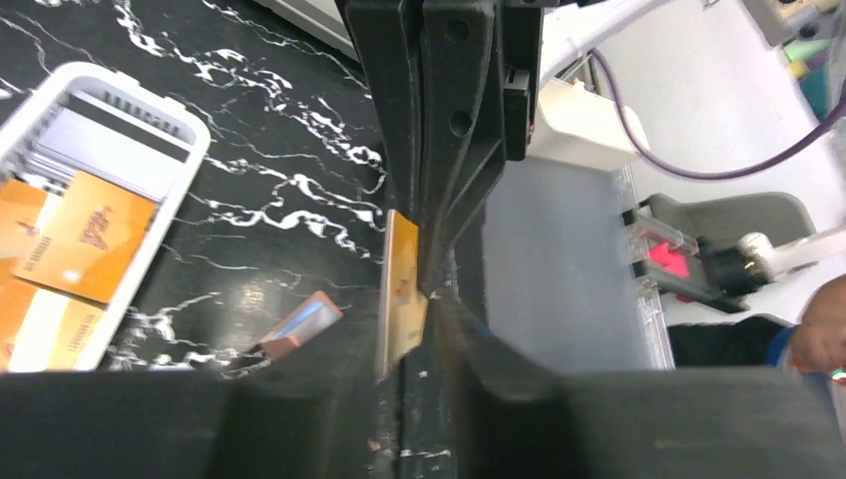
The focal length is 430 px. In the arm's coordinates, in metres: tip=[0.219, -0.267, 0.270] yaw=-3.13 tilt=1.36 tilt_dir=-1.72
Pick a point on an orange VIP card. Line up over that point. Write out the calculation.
Orange VIP card: pixel (80, 253)
Spot straight below the gripper: (214, 376)
Gap right in the image ≈ -0.105 m
Gap up in the image ≈ 0.067 m
Image right, in the arm's axes = (cos(yaw), sin(yaw)) = (cos(-3.13), sin(-3.13)) = (-1.000, -0.012)
Image up, in the arm's axes = (-sin(yaw), cos(yaw)) = (0.012, -1.000)
Move = gap right * image right + gap up * image up = -0.105 * (-1.000, -0.012) + 0.067 * (0.012, -1.000) = (0.106, -0.066) m
Target = tip + move = (0.219, -0.267) + (0.106, -0.066) = (0.325, -0.333) m
Length of the move = sqrt(0.106^2 + (-0.066)^2) = 0.125 m
Lined up already (within 0.02 m)? 0.125 >= 0.02, so no
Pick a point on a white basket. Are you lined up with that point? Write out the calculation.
White basket: pixel (113, 87)
Spot straight below the gripper: (214, 376)
Gap right in the image ≈ -0.121 m
Gap up in the image ≈ 0.198 m
Image right, in the arm's axes = (cos(yaw), sin(yaw)) = (cos(-3.13), sin(-3.13)) = (-1.000, -0.012)
Image up, in the arm's axes = (-sin(yaw), cos(yaw)) = (0.012, -1.000)
Move = gap right * image right + gap up * image up = -0.121 * (-1.000, -0.012) + 0.198 * (0.012, -1.000) = (0.123, -0.197) m
Target = tip + move = (0.219, -0.267) + (0.123, -0.197) = (0.342, -0.464) m
Length of the move = sqrt(0.123^2 + (-0.197)^2) = 0.232 m
Lined up (within 0.02 m)? 0.232 >= 0.02, so no
